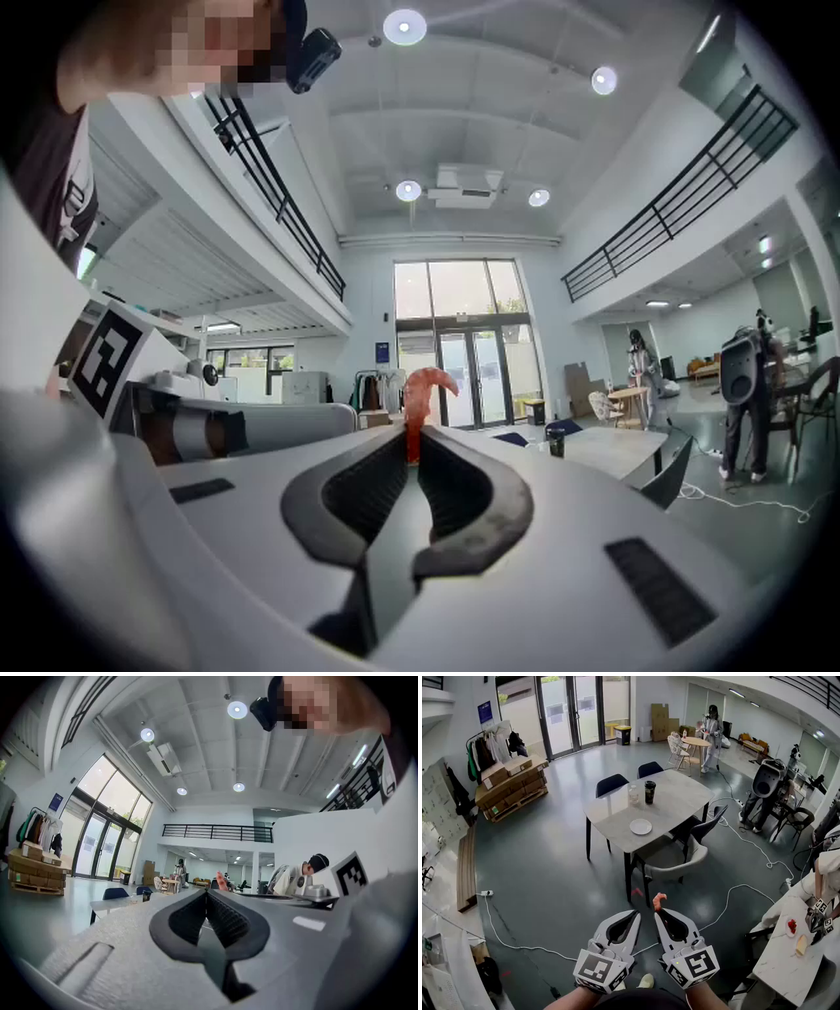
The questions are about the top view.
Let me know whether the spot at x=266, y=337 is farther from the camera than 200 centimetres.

yes

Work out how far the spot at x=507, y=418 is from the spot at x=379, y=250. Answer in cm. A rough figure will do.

528 centimetres

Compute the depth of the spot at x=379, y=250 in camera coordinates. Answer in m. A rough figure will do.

4.96 metres

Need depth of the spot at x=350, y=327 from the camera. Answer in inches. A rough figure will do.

173 inches

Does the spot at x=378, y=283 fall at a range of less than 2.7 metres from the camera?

no

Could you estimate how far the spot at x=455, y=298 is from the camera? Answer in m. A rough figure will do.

4.95 metres

